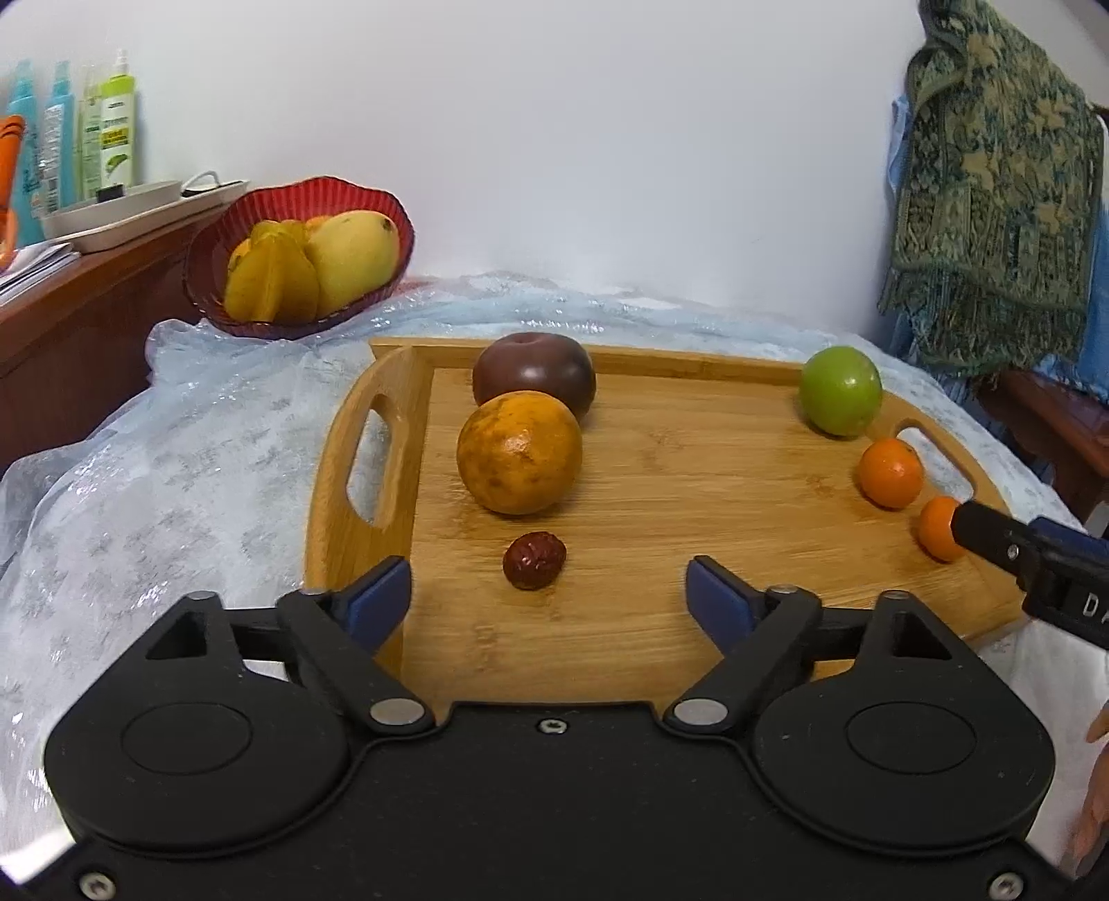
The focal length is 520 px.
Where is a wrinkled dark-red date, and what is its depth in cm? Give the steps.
Position in the image: (534, 560)
Opposite edges: (511, 583), (557, 537)
Size in the image = √((557 - 511)² + (583 - 537)²) = 65 px
Real size ≈ 2.4 cm
Distance = focal length × real size / size in the image = 520 × 2.4 / 65 = 19.2 cm
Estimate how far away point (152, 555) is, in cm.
18.3
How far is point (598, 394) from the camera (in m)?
0.319
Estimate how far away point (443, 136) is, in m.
0.553
